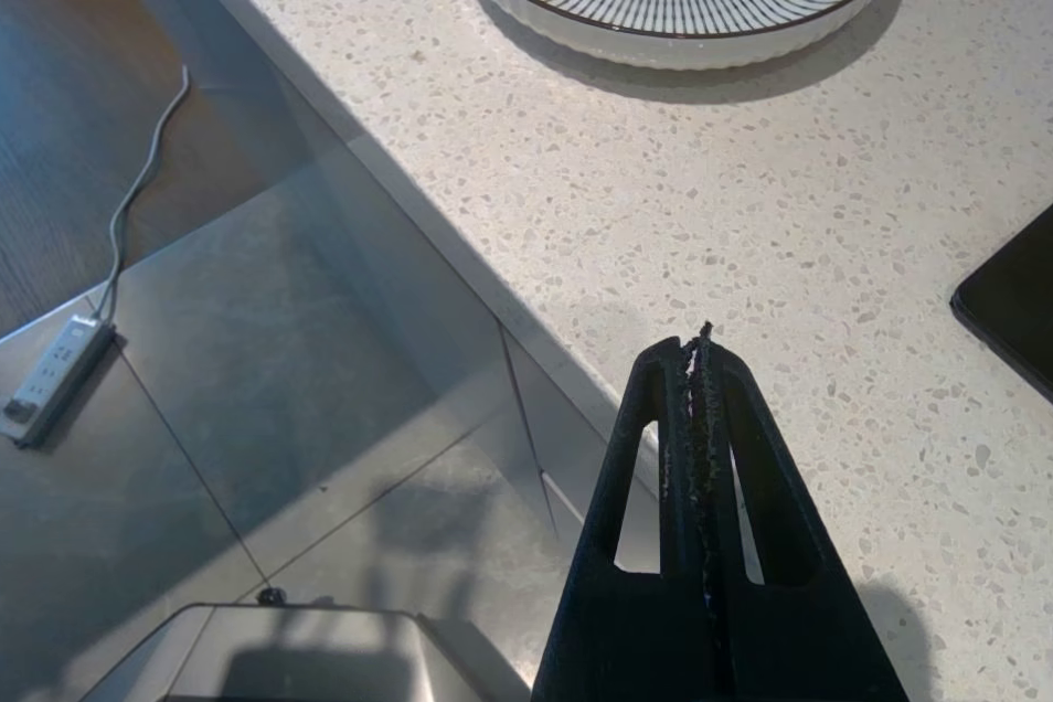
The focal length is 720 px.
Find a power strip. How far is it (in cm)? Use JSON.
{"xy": [23, 423], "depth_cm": 99.4}
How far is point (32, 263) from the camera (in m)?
1.128
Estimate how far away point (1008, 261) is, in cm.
22.9
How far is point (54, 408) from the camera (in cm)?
102.2
